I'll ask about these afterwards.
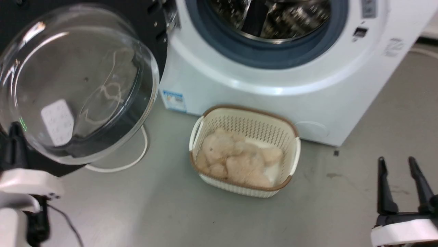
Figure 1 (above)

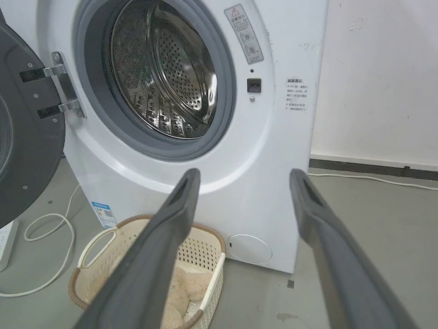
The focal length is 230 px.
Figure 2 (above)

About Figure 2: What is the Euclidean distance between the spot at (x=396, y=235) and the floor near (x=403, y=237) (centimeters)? 2.1 cm
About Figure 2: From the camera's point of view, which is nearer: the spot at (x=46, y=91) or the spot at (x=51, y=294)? the spot at (x=46, y=91)
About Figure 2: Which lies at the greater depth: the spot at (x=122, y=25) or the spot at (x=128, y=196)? the spot at (x=128, y=196)
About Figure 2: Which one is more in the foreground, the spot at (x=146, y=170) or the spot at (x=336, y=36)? the spot at (x=146, y=170)
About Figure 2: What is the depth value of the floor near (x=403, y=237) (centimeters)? 61.2 cm
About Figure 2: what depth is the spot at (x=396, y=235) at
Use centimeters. 62.2 cm
